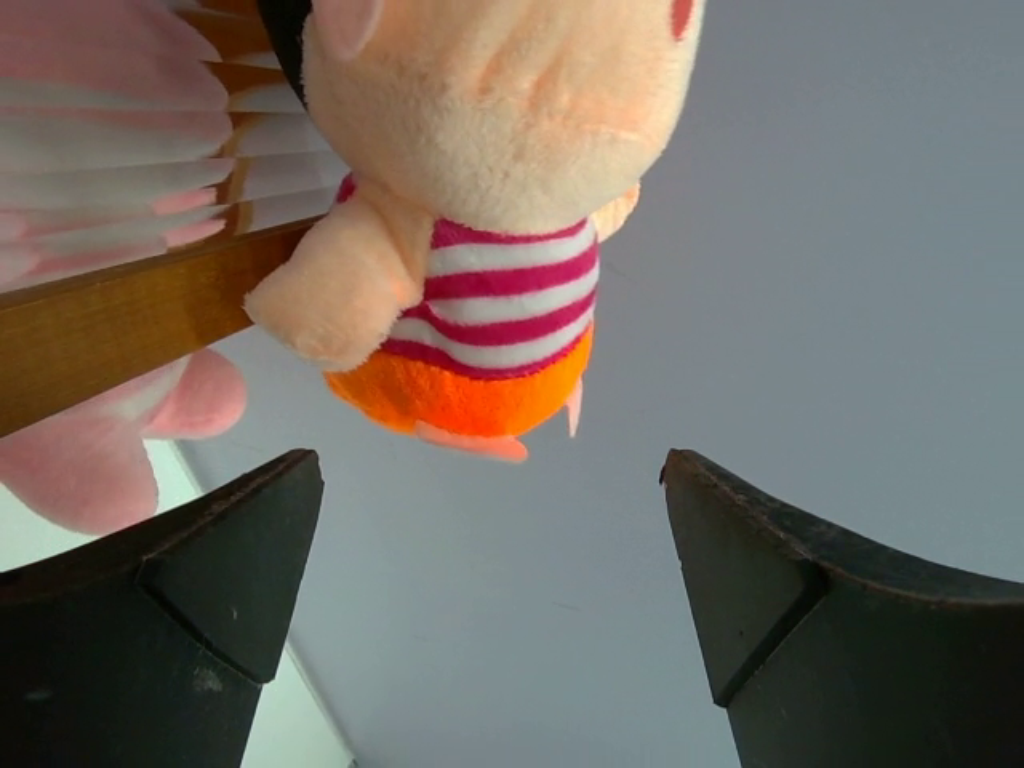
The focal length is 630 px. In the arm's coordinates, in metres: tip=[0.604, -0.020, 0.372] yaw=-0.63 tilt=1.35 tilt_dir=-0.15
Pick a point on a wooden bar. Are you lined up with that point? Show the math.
Wooden bar: at (84, 335)
Going straight down, the gripper lands at: (74, 409)
Error right in the image ≈ -0.034 m
Error up in the image ≈ 0.038 m
Image right, in the arm's axes = (cos(yaw), sin(yaw)) = (cos(-0.63), sin(-0.63)) = (0.808, -0.589)
Image up, in the arm's axes = (-sin(yaw), cos(yaw)) = (0.589, 0.808)
Move = error right · image right + error up · image up = -0.034 · (0.808, -0.589) + 0.038 · (0.589, 0.808) = (-0.005, 0.051) m
Target = tip + move = (0.604, -0.020) + (-0.005, 0.051) = (0.599, 0.031) m
Distance to move = √((-0.005)² + 0.051²) = 0.051 m
Lined up (within 0.02 m)? 0.051 ≥ 0.02, so no
